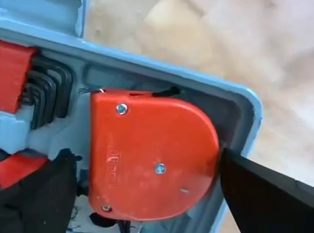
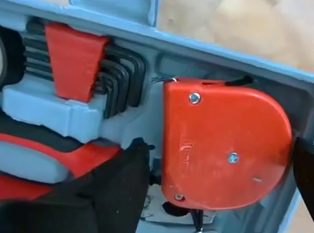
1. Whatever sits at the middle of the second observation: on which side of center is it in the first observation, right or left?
Left
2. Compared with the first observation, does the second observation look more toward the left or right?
Left
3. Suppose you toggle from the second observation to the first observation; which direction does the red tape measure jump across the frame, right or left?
Left
